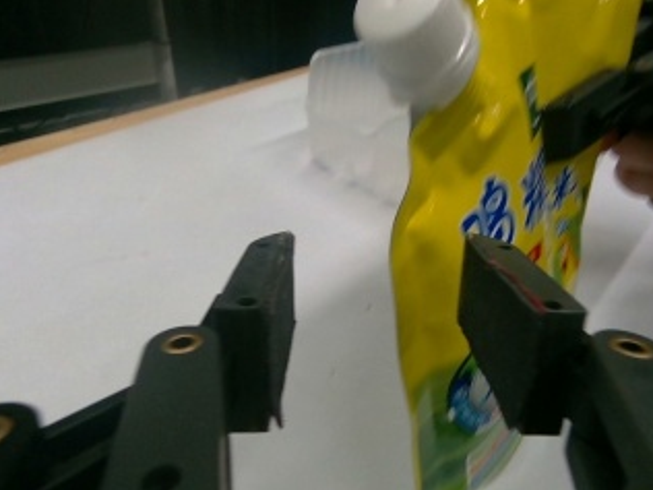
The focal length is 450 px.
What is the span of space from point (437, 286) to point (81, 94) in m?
1.79

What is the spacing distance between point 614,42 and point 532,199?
7.6 centimetres

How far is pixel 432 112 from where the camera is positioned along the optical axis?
128 mm

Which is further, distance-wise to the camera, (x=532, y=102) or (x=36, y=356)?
(x=36, y=356)

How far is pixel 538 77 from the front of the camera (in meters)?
0.16

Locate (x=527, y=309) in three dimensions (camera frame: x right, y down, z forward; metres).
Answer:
(0.033, 0.011, 0.073)

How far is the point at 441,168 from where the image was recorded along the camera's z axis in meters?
0.13

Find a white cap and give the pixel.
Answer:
(414, 44)

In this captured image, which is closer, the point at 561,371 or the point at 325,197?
the point at 561,371

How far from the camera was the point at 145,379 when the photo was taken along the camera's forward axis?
6.3 cm

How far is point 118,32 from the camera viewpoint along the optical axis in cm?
156.1

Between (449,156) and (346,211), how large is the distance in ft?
0.76

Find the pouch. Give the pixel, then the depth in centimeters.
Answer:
[474,222], 13.7 centimeters

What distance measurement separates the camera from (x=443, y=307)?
0.12 m

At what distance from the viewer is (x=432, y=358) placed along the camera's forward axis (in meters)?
0.13

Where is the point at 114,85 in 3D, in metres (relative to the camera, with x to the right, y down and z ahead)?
(-0.773, -0.582, 1.645)

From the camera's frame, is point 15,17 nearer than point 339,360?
No

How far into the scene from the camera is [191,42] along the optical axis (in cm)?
171.6
